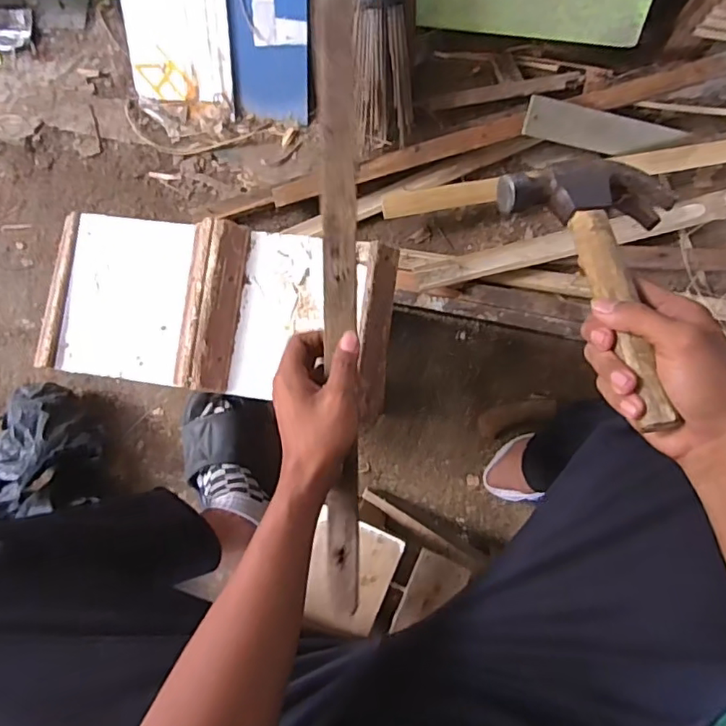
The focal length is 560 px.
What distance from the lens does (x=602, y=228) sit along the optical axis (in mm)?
407

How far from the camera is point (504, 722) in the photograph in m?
0.42

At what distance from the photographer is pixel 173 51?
88.5cm

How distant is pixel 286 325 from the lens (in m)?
0.59

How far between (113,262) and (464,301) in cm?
48.8

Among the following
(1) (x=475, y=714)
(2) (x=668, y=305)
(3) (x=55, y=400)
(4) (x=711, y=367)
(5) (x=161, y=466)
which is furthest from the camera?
(5) (x=161, y=466)

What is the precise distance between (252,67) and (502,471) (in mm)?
722

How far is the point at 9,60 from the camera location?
3.255ft

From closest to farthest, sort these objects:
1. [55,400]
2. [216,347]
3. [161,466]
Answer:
[216,347] → [55,400] → [161,466]

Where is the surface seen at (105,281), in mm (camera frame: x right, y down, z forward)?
(-285, -90, 618)

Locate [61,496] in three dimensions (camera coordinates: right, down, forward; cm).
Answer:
(-46.4, 20.5, 85.8)

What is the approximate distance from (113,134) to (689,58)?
90.5 centimetres

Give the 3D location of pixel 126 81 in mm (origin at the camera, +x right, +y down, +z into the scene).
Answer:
(-410, -488, 966)

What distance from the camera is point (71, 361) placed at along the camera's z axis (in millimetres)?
614

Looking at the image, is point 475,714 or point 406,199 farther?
point 406,199

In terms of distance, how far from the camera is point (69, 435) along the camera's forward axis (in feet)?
2.64

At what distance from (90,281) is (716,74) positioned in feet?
2.82

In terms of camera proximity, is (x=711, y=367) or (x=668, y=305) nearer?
(x=711, y=367)

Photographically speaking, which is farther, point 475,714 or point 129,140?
point 129,140

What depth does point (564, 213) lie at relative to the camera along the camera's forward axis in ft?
1.40

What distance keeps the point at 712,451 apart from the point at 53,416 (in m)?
0.81

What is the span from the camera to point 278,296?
1.942 feet

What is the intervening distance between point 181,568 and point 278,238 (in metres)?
0.41
